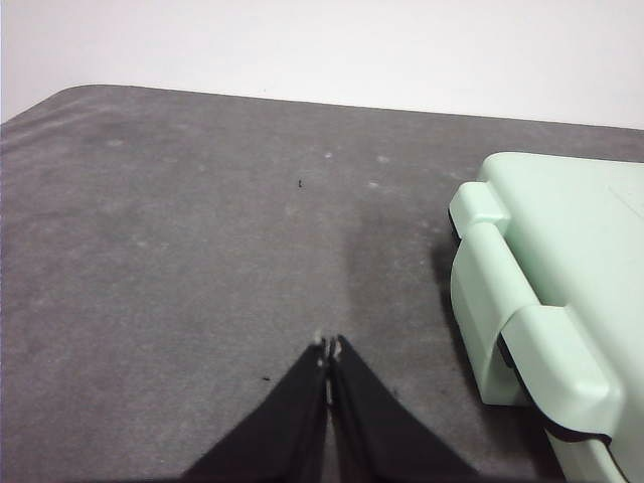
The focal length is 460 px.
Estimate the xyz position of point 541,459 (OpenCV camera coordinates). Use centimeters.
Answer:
(10.5, 10.7, 22.6)

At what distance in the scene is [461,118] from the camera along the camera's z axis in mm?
681

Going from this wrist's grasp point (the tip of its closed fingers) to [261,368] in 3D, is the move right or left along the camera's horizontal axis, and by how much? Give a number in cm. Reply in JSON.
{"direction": "left", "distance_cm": 4.0}

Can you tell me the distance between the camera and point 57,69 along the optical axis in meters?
0.659

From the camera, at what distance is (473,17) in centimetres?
61.2

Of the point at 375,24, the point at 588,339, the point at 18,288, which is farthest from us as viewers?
the point at 375,24

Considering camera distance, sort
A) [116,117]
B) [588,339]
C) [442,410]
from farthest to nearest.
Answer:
[116,117], [442,410], [588,339]

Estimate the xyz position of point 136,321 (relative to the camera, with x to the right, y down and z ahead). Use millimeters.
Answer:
(-119, 49, 282)

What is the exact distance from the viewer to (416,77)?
657 mm

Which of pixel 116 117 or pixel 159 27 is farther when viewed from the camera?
pixel 159 27

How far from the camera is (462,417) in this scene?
0.798ft

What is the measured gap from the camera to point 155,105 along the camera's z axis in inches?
24.42

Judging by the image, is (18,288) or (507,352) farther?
(18,288)

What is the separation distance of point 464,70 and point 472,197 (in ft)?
1.402

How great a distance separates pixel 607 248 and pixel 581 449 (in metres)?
0.100

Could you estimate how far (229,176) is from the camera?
0.456 m

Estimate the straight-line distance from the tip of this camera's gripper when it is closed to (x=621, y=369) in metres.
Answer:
0.119

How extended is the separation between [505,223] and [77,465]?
25.4cm

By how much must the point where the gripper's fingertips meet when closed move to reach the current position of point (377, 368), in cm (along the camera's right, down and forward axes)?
(2.7, 4.4, 14.3)

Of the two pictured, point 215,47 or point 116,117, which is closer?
point 116,117

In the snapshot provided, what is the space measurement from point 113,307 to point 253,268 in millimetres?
95

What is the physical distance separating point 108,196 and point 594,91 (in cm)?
65.4

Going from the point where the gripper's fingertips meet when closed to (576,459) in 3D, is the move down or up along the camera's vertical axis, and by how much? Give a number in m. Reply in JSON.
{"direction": "down", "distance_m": 0.061}

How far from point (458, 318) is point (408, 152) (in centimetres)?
30.4

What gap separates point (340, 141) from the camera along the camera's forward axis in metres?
0.566

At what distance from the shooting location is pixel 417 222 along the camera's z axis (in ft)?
1.349

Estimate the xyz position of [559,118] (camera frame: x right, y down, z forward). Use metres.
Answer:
(0.343, -0.184, 0.683)
